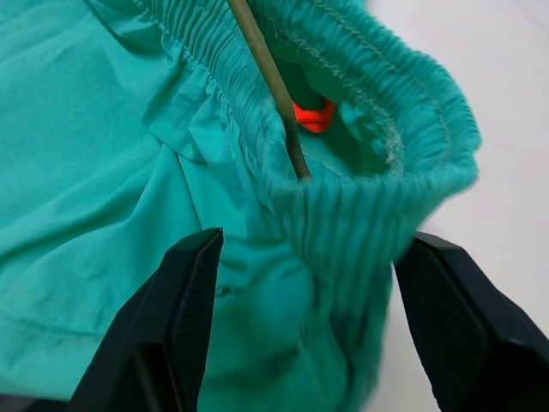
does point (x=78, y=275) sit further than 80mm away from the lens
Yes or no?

yes

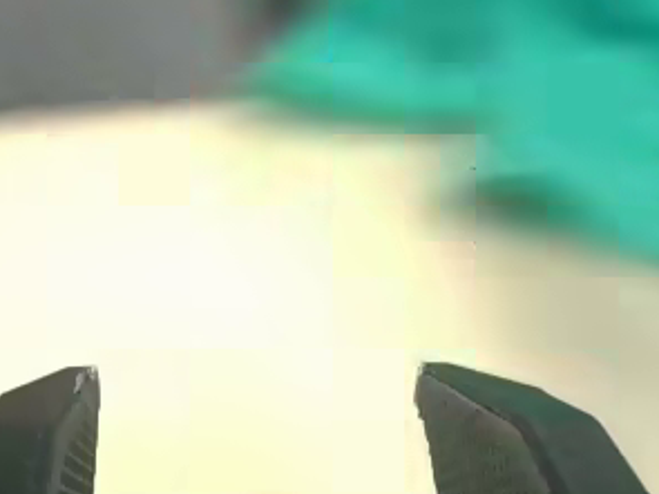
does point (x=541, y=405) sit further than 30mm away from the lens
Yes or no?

yes

